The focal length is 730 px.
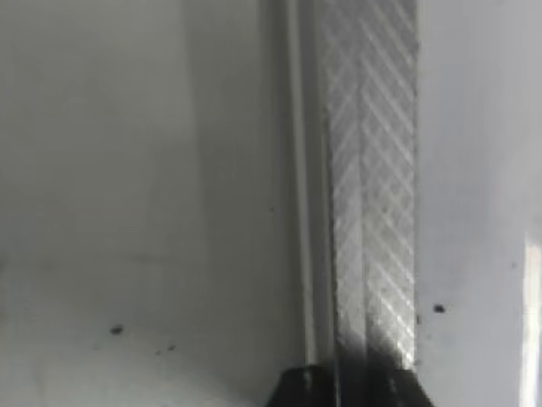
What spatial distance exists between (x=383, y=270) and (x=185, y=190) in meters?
0.031

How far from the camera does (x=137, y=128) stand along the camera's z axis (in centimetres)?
10.2

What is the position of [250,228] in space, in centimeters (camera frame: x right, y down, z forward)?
(-0.3, 0.4, 10.7)

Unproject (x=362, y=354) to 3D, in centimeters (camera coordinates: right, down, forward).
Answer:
(1.4, 2.2, 10.8)

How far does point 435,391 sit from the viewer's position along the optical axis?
12.1cm

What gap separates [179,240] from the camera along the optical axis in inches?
4.13

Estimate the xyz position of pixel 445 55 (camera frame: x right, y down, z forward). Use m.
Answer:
(0.025, -0.021, 0.104)

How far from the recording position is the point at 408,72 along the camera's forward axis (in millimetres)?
102

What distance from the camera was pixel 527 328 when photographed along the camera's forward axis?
4.79 inches

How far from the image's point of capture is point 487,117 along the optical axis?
0.358 feet

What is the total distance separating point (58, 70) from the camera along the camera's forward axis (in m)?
0.101

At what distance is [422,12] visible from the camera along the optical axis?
0.333 feet

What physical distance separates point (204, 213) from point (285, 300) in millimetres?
19

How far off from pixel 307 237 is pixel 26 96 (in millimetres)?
43

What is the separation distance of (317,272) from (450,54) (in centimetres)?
3.7

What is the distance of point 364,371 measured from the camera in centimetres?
10.8

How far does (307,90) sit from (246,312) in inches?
1.35
